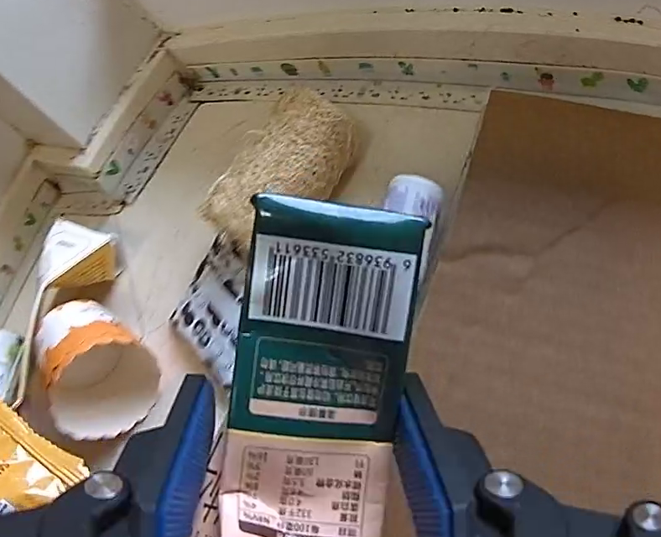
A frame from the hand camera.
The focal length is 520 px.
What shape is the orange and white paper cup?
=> It is round, with an open circular mouth and a scalloped rim.
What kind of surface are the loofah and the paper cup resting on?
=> A cream-colored flat surface with a raised, decorated edge
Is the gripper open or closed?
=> The gripper is partly open, with its jaws on either side of a green and pink package.
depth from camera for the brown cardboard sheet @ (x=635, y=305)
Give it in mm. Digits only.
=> 171
